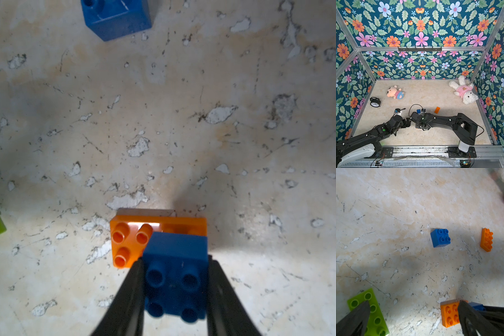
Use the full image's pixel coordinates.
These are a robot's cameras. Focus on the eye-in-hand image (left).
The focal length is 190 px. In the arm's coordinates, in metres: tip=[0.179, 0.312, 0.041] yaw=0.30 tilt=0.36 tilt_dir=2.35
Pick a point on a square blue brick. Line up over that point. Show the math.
Square blue brick: at (176, 279)
Going straight down, the gripper lands at: (170, 271)
Gap right in the picture ≈ 0.004 m
Gap up in the picture ≈ 0.006 m, ignoring height (the point only appears below the landing spot because of the viewpoint)
Picture right, in the arm's axes = (cos(yaw), sin(yaw)) = (cos(0.30), sin(0.30)) = (0.955, 0.296)
Picture up, in the arm's axes = (-sin(yaw), cos(yaw)) = (-0.296, 0.955)
Move = gap right × picture right + gap up × picture up = 0.004 × (0.955, 0.296) + 0.006 × (-0.296, 0.955) = (0.002, 0.007) m
Goal = tip + move = (0.179, 0.312) + (0.002, 0.007) = (0.181, 0.319) m
Length of the move = √(0.002² + 0.007²) = 0.007 m
Already lined up (within 0.02 m)? 0.007 < 0.02, so yes
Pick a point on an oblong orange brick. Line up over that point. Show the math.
Oblong orange brick: at (125, 241)
Going straight down, the gripper lands at: (170, 271)
Gap right in the picture ≈ -0.032 m
Gap up in the picture ≈ 0.002 m
Picture right, in the arm's axes = (cos(yaw), sin(yaw)) = (cos(0.30), sin(0.30)) = (0.955, 0.296)
Picture up, in the arm's axes = (-sin(yaw), cos(yaw)) = (-0.296, 0.955)
Move = gap right × picture right + gap up × picture up = -0.032 × (0.955, 0.296) + 0.002 × (-0.296, 0.955) = (-0.031, -0.008) m
Goal = tip + move = (0.179, 0.312) + (-0.031, -0.008) = (0.148, 0.304) m
Length of the move = √((-0.031)² + (-0.008)²) = 0.032 m
Already lined up (within 0.02 m)? 0.032 ≥ 0.02, so no
